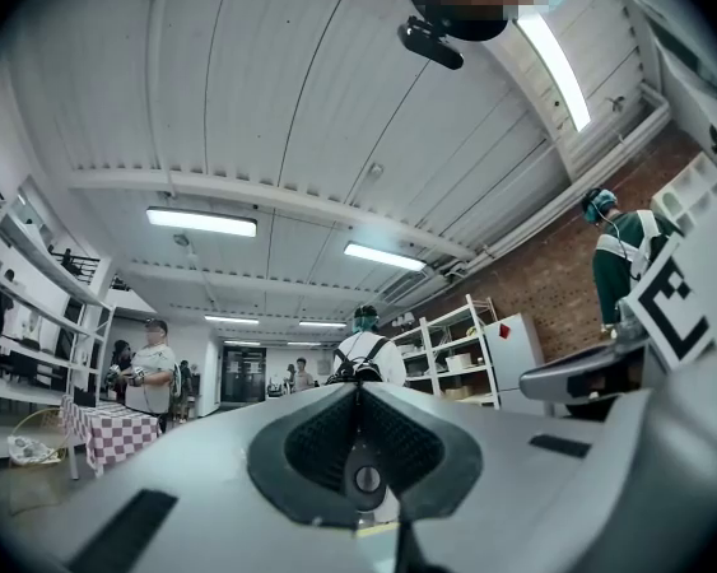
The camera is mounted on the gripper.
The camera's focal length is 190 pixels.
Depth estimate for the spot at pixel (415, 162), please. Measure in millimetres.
1692 mm

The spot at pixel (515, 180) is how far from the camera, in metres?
1.756 m

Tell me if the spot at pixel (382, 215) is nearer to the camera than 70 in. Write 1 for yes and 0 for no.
0

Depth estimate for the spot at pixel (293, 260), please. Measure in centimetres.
296.4 cm

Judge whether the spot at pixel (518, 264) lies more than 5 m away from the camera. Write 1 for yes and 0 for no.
0

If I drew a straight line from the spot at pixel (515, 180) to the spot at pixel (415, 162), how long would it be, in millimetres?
1307 mm

